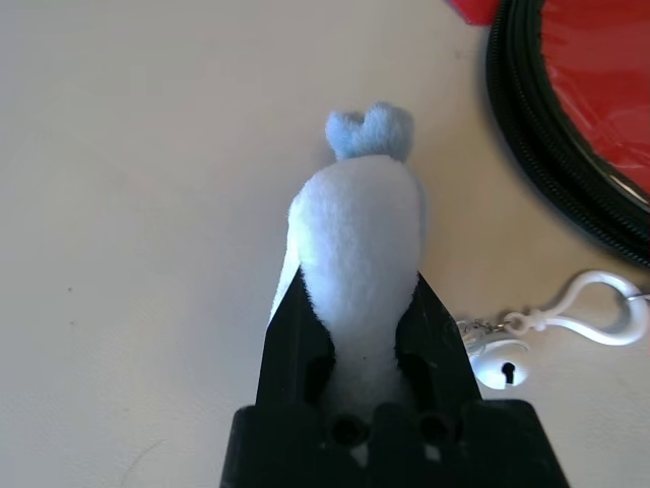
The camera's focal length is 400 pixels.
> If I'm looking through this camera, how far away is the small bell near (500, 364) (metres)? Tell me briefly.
The small bell near (500, 364) appears at a camera distance of 0.134 metres.
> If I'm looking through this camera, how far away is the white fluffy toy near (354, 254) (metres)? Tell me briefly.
The white fluffy toy near (354, 254) appears at a camera distance of 0.092 metres.
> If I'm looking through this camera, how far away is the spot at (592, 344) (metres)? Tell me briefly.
The spot at (592, 344) appears at a camera distance of 0.138 metres.
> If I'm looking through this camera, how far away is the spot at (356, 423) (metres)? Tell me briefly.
The spot at (356, 423) appears at a camera distance of 0.064 metres.
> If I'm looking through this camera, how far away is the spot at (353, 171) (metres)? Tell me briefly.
The spot at (353, 171) appears at a camera distance of 0.102 metres.
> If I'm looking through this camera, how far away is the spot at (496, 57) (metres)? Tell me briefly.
The spot at (496, 57) appears at a camera distance of 0.163 metres.
